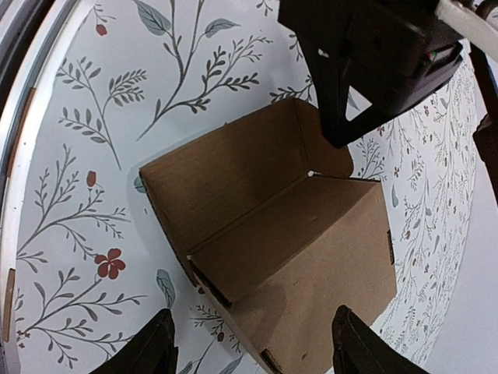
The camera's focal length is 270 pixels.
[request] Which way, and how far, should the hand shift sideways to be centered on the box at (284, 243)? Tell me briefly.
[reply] From here, 15 millimetres to the right.
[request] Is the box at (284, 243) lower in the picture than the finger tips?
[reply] No.
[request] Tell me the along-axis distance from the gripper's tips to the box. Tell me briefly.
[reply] Something like 38 millimetres.
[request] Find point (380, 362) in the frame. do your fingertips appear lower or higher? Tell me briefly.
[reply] The fingertips are higher in the frame.
